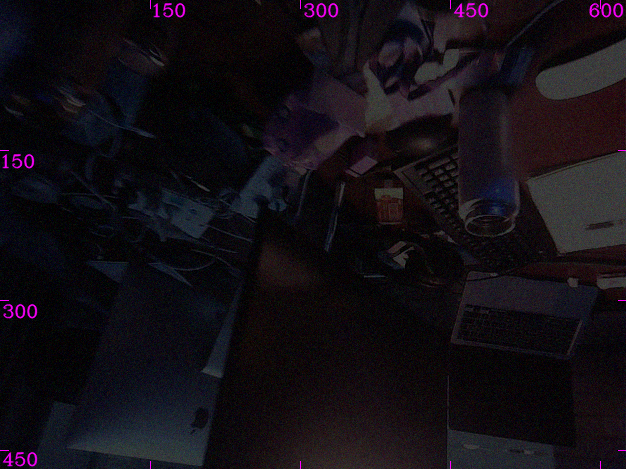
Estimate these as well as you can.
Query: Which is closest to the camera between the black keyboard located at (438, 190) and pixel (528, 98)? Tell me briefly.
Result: Pixel (528, 98) is closer to the camera.
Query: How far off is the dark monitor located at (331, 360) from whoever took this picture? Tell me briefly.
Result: Estimated at 0.752 metres.
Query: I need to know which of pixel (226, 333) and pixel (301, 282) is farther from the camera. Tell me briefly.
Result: The more distant is pixel (226, 333).
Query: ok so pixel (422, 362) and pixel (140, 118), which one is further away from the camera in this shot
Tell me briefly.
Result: It's pixel (422, 362).
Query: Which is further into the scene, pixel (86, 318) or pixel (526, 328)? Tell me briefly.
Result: Pixel (86, 318) is further.
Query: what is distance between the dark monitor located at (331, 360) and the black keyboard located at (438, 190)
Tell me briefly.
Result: Best guess: 0.342 metres.
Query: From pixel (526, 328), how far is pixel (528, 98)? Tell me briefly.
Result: Roughly 0.693 metres in a straight line.
